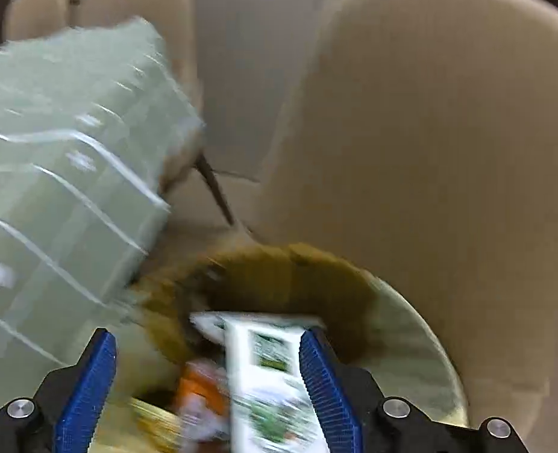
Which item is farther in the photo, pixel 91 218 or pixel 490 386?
pixel 490 386

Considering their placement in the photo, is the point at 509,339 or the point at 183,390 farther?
the point at 509,339

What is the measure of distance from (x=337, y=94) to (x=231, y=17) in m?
0.84

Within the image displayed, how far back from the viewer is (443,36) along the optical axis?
0.31 meters

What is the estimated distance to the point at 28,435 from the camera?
55mm

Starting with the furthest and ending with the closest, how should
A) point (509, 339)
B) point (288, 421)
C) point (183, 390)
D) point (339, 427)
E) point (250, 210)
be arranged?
point (250, 210) → point (509, 339) → point (183, 390) → point (288, 421) → point (339, 427)

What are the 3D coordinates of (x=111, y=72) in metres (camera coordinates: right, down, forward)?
(-0.169, -0.165, 0.338)

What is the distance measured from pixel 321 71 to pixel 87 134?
0.852 ft

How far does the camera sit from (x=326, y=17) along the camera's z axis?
1.213 feet

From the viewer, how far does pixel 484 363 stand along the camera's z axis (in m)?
0.40

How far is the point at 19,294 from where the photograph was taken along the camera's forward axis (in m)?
0.17

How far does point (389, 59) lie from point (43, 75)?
398 millimetres

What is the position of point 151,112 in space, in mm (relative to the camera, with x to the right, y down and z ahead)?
(-124, -117, 347)

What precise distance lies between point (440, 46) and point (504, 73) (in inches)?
2.72

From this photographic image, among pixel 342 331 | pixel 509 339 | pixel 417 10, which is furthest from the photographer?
pixel 509 339

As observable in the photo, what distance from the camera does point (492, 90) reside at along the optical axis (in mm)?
301

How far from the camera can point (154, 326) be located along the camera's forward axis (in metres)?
0.22

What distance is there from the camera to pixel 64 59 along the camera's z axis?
40.1 centimetres

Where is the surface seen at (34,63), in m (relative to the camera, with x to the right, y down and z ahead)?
(-0.338, -0.244, 0.414)

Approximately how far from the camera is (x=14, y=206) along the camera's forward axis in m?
0.18

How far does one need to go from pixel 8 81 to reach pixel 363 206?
0.48 metres

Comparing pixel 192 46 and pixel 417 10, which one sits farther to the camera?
pixel 192 46

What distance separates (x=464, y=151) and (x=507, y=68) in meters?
0.10
